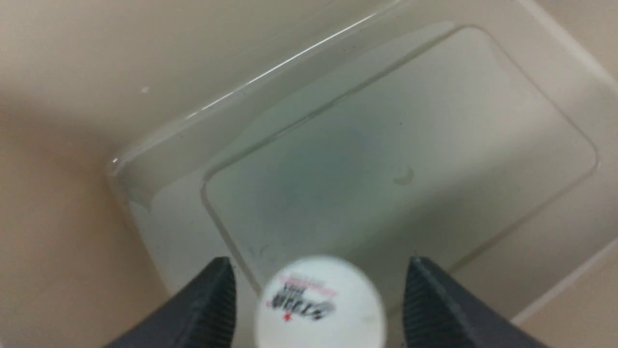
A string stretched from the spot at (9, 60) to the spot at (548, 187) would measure 224 millimetres.
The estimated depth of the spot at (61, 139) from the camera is 183 millimetres.
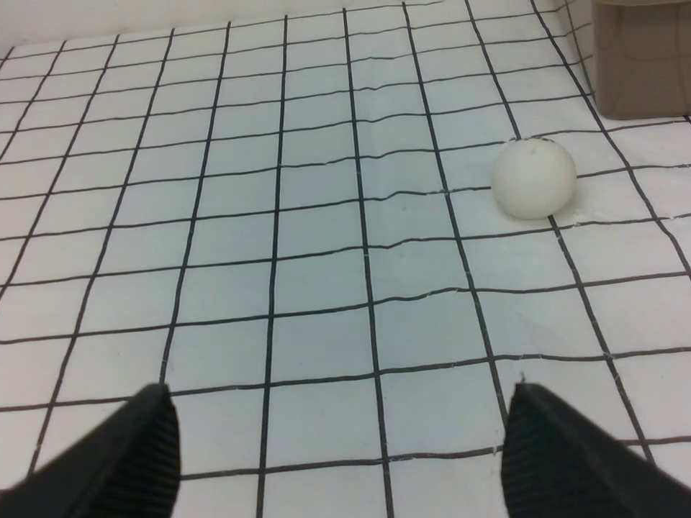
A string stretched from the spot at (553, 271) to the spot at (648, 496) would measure 242 millimetres.
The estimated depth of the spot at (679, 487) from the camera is 83 millimetres.
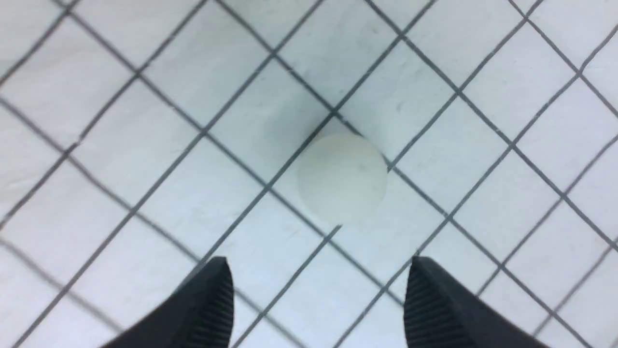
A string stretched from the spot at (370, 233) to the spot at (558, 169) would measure 101 millimetres.
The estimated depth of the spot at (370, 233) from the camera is 213 millimetres.
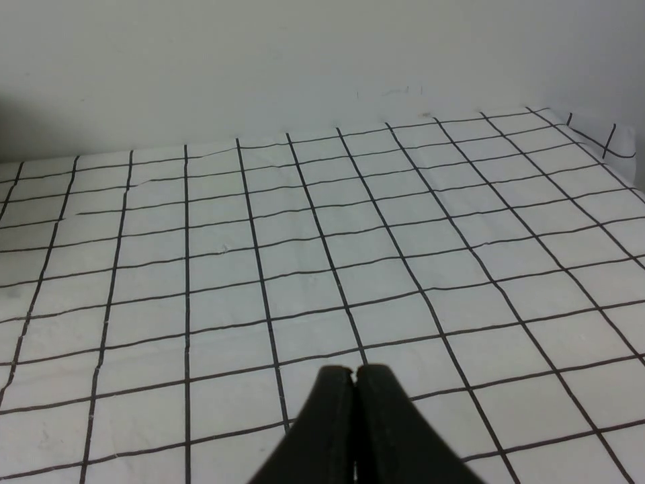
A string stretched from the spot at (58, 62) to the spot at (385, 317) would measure 402 millimetres.
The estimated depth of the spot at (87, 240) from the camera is 515 millimetres.
